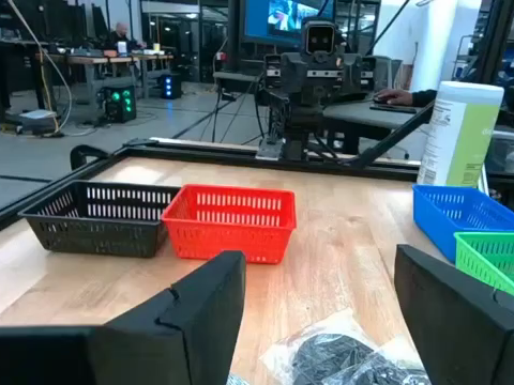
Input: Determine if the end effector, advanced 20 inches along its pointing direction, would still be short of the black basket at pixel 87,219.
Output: no
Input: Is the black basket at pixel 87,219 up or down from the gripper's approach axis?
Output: down
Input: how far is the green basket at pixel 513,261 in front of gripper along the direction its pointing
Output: 27.6 centimeters
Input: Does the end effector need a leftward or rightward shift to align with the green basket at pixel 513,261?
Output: right
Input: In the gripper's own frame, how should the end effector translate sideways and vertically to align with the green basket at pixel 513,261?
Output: 26.8 centimeters to the right, 16.5 centimeters down
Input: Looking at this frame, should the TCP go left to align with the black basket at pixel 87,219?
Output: yes
